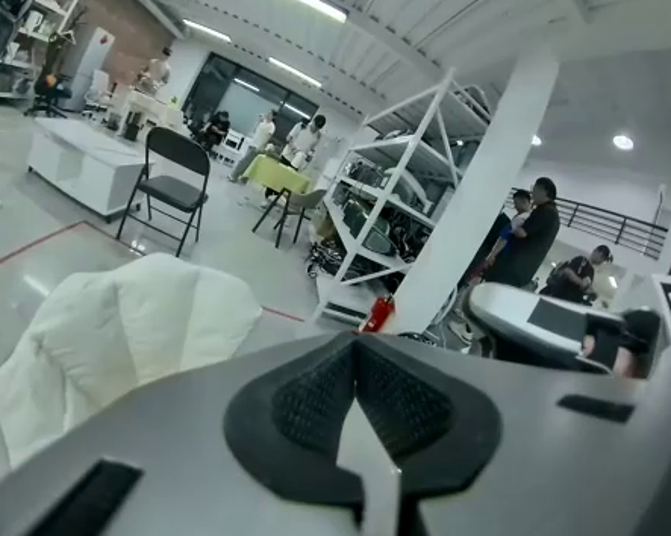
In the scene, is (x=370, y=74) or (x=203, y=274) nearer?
(x=203, y=274)

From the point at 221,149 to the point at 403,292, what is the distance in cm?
552.0

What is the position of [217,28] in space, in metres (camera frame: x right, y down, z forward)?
(-2.628, -4.753, 2.849)

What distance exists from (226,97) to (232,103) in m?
0.223

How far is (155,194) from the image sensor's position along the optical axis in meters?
1.271

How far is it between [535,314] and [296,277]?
2.179 meters

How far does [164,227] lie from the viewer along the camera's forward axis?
5.548ft

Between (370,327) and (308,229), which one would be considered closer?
(370,327)

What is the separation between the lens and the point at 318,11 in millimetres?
1991

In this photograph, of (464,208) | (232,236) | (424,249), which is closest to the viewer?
(464,208)

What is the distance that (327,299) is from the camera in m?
1.740

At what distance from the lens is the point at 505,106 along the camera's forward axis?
1.145 meters

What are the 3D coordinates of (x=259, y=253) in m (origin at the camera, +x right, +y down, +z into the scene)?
(-0.770, -0.132, 2.291)

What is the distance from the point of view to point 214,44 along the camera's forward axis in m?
3.521

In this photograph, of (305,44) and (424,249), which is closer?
(424,249)

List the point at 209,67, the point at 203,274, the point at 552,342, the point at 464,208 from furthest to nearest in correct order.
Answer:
the point at 209,67 > the point at 464,208 > the point at 203,274 > the point at 552,342

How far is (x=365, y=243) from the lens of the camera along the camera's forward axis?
1769 mm

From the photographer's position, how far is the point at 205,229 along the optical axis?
2.091 metres

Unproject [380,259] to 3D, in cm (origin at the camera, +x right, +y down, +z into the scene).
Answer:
(35.0, -5.9, 175.1)

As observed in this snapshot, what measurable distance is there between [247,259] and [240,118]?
15.035 feet

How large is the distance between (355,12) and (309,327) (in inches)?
139.41

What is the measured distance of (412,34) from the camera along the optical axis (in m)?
1.767

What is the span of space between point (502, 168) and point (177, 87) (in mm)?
6738
